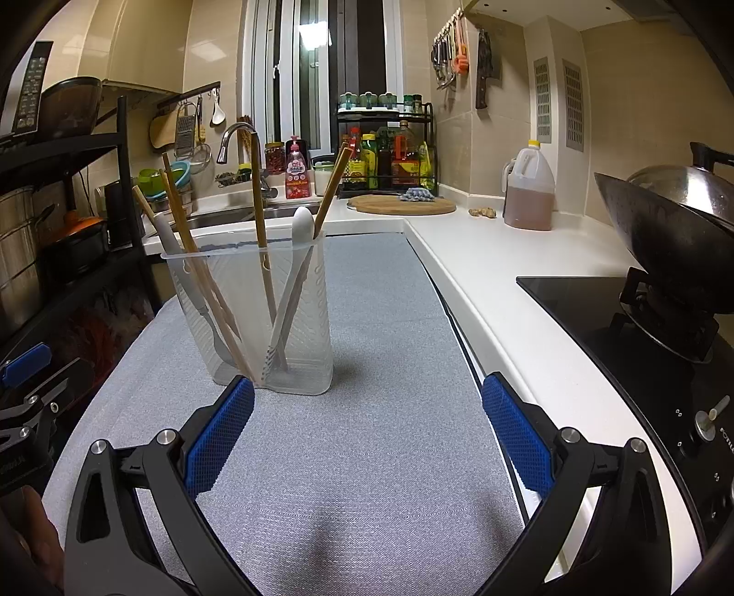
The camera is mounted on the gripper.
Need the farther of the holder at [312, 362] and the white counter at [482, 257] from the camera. The white counter sits farther back.
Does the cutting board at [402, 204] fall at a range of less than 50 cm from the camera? no
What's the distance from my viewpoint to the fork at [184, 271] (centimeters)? 21.0 cm, roughly.
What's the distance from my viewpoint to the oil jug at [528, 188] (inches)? About 23.5 in from the camera.
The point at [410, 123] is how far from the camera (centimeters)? Estimated at 100.1 cm.
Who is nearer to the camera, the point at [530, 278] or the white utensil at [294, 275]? It's the white utensil at [294, 275].
